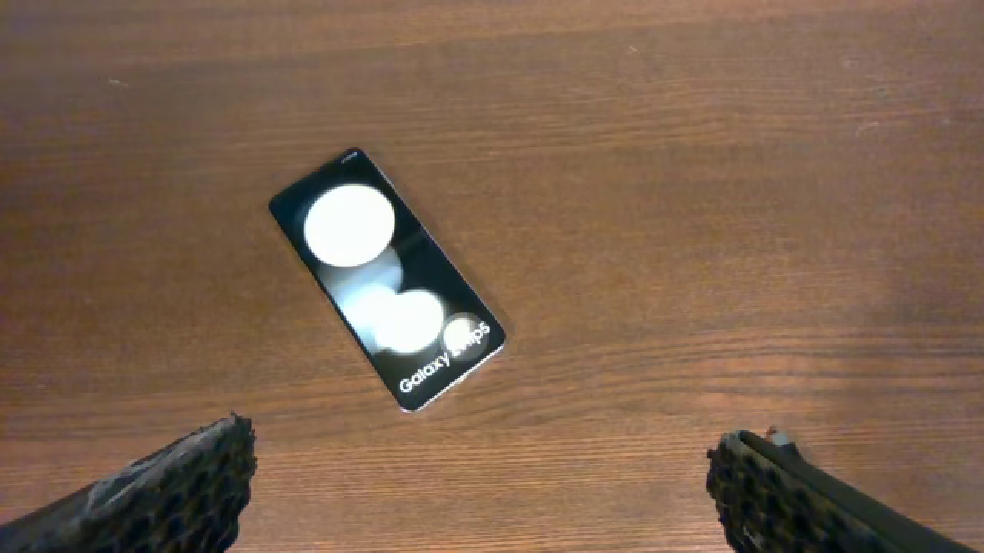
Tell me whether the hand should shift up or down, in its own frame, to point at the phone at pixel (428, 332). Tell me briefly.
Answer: It's down.
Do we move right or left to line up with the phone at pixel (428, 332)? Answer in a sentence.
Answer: To bring the tool in line with the phone at pixel (428, 332), nudge it left.
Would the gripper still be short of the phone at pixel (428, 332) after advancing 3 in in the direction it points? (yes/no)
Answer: Yes.
